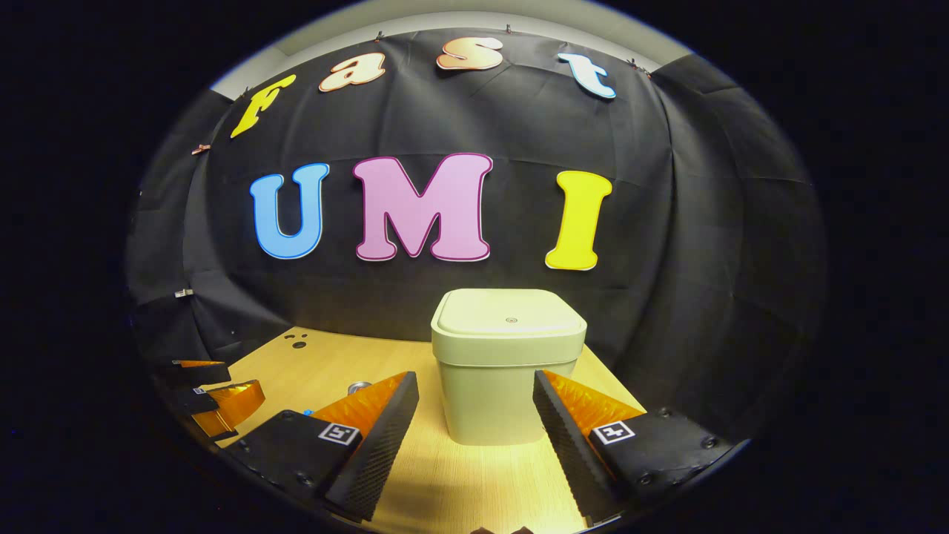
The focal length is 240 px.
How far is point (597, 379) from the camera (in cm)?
50.9
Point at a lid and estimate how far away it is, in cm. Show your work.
Position in the image: (483, 312)
Edges: (440, 311), (577, 314)
Size in the image = √((577 − 440)² + (314 − 311)²) = 137 px
Physical size ≈ 19.2 cm
Depth = focal length × physical size / size in the image = 240 × 19.2 / 137 = 33.6 cm
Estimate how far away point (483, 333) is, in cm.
26.2
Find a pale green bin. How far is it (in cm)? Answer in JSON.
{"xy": [508, 332], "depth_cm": 26.1}
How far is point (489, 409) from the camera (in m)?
0.285
